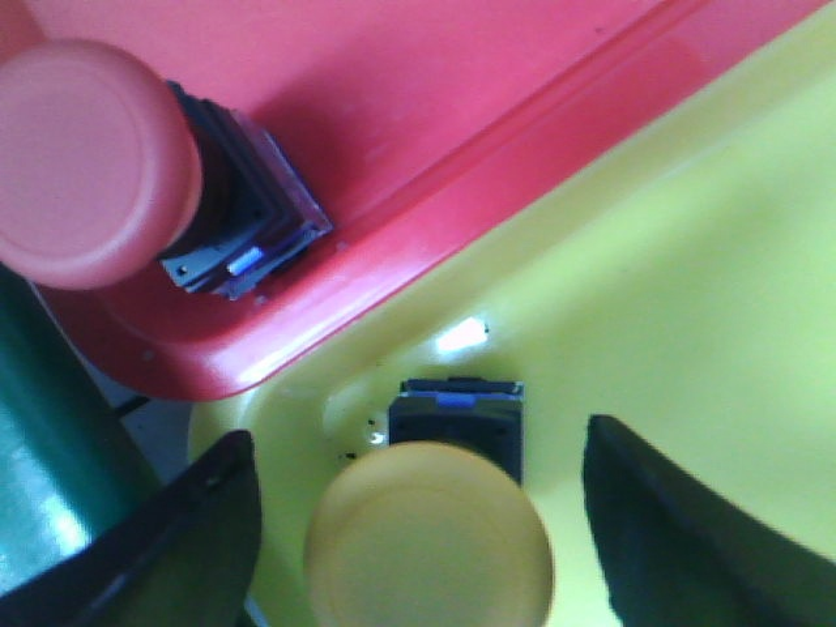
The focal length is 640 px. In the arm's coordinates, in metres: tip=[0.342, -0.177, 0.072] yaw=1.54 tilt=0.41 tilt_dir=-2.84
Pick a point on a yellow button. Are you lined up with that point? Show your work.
Yellow button: at (430, 538)
Spot straight below the gripper: (430, 474)
Offset right in the picture ≈ 0.002 m
Offset up in the picture ≈ -0.004 m
Picture right, in the arm's axes = (cos(yaw), sin(yaw)) = (cos(1.54), sin(1.54)) = (0.031, 1.000)
Picture up, in the arm's axes = (-sin(yaw), cos(yaw)) = (-1.000, 0.031)
Move = offset right × picture right + offset up × picture up = 0.002 × (0.031, 1.000) + (-0.004) × (-1.000, 0.031) = (0.004, 0.002) m
Goal = tip + move = (0.342, -0.177) + (0.004, 0.002) = (0.346, -0.175) m
Distance to move = √(0.004² + 0.002²) = 0.004 m
Lined up (within 0.02 m)? 0.004 < 0.02, so yes
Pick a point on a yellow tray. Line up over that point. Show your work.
Yellow tray: at (679, 289)
Spot straight below the gripper: (430, 474)
Offset right in the picture ≈ 0.057 m
Offset up in the picture ≈ 0.035 m
Picture right, in the arm's axes = (cos(yaw), sin(yaw)) = (cos(1.54), sin(1.54)) = (0.031, 1.000)
Picture up, in the arm's axes = (-sin(yaw), cos(yaw)) = (-1.000, 0.031)
Move = offset right × picture right + offset up × picture up = 0.057 × (0.031, 1.000) + 0.035 × (-1.000, 0.031) = (-0.033, 0.058) m
Goal = tip + move = (0.342, -0.177) + (-0.033, 0.058) = (0.309, -0.119) m
Distance to move = √((-0.033)² + 0.058²) = 0.067 m
Lined up before moving (within 0.02 m)? 0.067 ≥ 0.02, so no
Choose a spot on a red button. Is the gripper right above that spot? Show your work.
Red button: at (92, 162)
Spot straight below the gripper: (430, 474)
Offset right in the picture ≈ -0.047 m
Offset up in the picture ≈ 0.053 m
Picture right, in the arm's axes = (cos(yaw), sin(yaw)) = (cos(1.54), sin(1.54)) = (0.031, 1.000)
Picture up, in the arm's axes = (-sin(yaw), cos(yaw)) = (-1.000, 0.031)
Move = offset right × picture right + offset up × picture up = -0.047 × (0.031, 1.000) + 0.053 × (-1.000, 0.031) = (-0.054, -0.045) m
Goal = tip + move = (0.342, -0.177) + (-0.054, -0.045) = (0.288, -0.222) m
Distance to move = √((-0.054)² + (-0.045)²) = 0.070 m
Lined up (within 0.02 m)? 0.070 ≥ 0.02, so no
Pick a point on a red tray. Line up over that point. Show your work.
Red tray: at (431, 118)
Spot straight below the gripper: (430, 474)
Offset right in the picture ≈ -0.004 m
Offset up in the picture ≈ 0.081 m
Picture right, in the arm's axes = (cos(yaw), sin(yaw)) = (cos(1.54), sin(1.54)) = (0.031, 1.000)
Picture up, in the arm's axes = (-sin(yaw), cos(yaw)) = (-1.000, 0.031)
Move = offset right × picture right + offset up × picture up = -0.004 × (0.031, 1.000) + 0.081 × (-1.000, 0.031) = (-0.081, -0.001) m
Goal = tip + move = (0.342, -0.177) + (-0.081, -0.001) = (0.261, -0.178) m
Distance to move = √((-0.081)² + (-0.001)²) = 0.081 m
Lined up before moving (within 0.02 m)? 0.081 ≥ 0.02, so no
